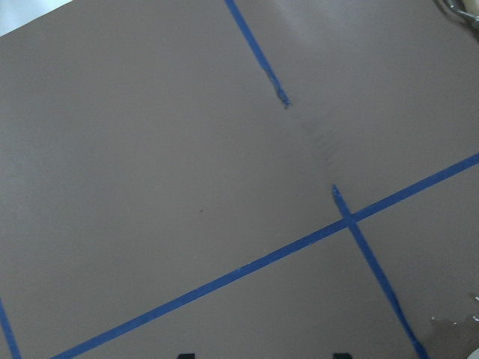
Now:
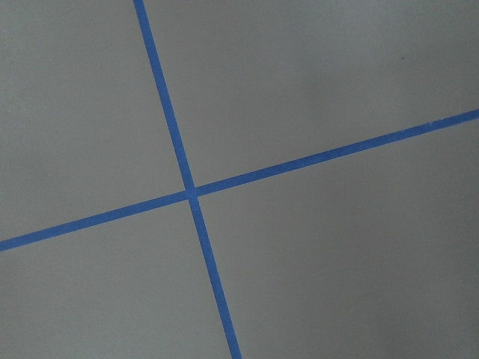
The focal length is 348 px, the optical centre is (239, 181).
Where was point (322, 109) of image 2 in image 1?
[134, 273]
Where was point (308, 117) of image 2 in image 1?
[122, 283]
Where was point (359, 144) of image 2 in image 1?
[173, 302]
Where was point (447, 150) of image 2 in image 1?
[262, 293]
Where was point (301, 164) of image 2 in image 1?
[121, 331]
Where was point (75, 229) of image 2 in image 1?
out of view
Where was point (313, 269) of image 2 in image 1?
out of view
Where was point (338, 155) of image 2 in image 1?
[154, 317]
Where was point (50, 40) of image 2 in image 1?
out of view
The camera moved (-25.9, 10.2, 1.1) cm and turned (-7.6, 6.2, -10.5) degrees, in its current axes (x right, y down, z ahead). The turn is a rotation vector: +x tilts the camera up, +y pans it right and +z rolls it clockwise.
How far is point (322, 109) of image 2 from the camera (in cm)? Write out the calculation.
Same point in image 1: (134, 273)
Lens distortion: small
With the camera's turn undone = (134, 273) rotated by (7.6, -6.2, 10.5) degrees = (83, 204)
Disparity in x = 83 − 322 = -239 px
Pixels from centre = 83 − 239 = -156 px
Depth = (focal length × move right − pixels from centre × move ahead) ÷ disparity = (348 × (-25.9) − (-156) × 1.1) ÷ (-239) = (-9013.2 − (-171.6)) ÷ (-239) = -8841.6 ÷ (-239) = 37.0 cm
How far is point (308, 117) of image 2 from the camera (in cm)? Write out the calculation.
Same point in image 1: (122, 283)
Lens distortion: small
With the camera's turn undone = (122, 283) rotated by (7.6, -6.2, 10.5) degrees = (69, 211)
Disparity in x = 69 − 308 = -239 px
Pixels from centre = 69 − 239 = -170 px
Depth = (focal length × move right − pixels from centre × move ahead) ÷ disparity = (348 × (-25.9) − (-170) × 1.1) ÷ (-239) = (-9013.2 − (-187)) ÷ (-239) = -8826.2 ÷ (-239) = 36.9 cm
